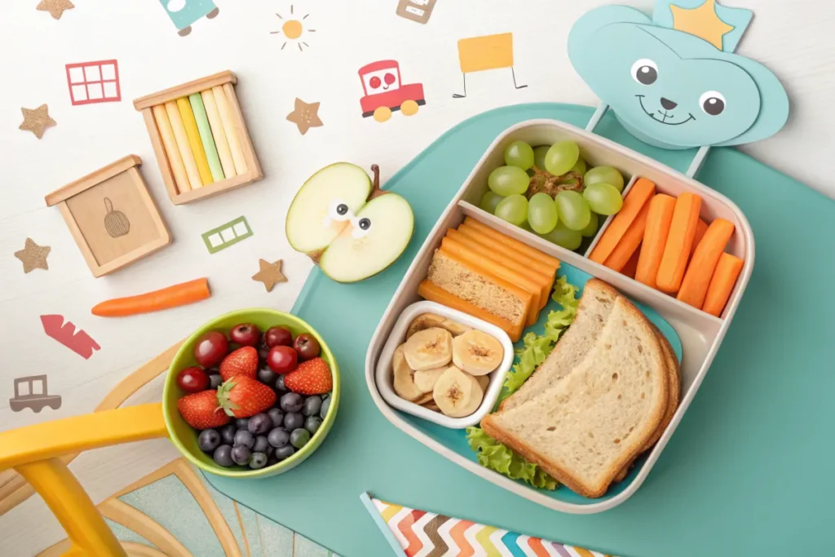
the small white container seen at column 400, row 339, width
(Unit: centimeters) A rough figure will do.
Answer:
around 7cm
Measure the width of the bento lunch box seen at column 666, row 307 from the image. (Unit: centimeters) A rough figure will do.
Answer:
around 19cm
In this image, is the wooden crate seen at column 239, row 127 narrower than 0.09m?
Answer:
yes
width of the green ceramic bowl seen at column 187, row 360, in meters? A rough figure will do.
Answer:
around 0.11m
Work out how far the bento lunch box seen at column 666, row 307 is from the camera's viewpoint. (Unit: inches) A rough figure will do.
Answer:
around 21in
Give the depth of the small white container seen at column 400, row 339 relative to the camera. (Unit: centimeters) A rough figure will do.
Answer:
around 56cm
